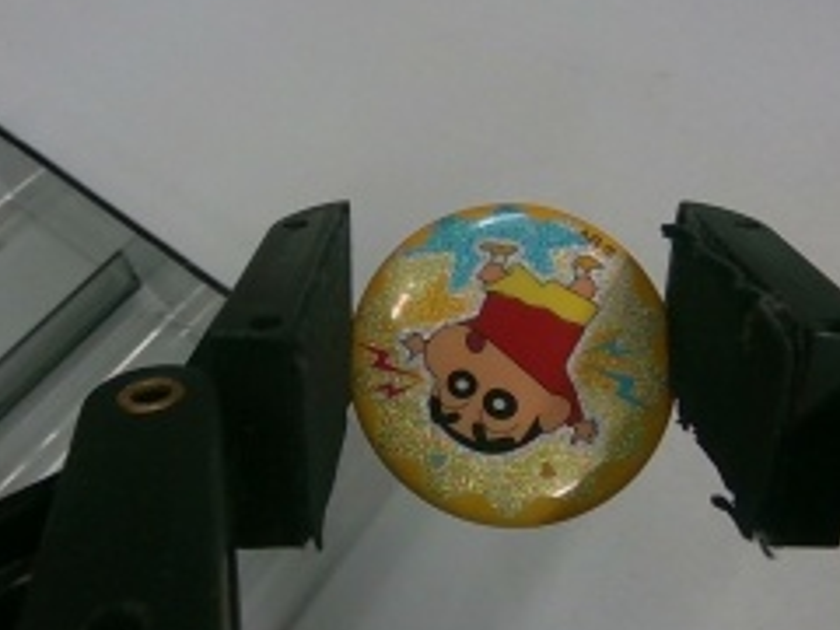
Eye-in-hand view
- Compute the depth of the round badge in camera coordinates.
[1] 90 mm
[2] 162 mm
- 1
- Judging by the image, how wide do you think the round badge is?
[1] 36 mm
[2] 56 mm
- 1
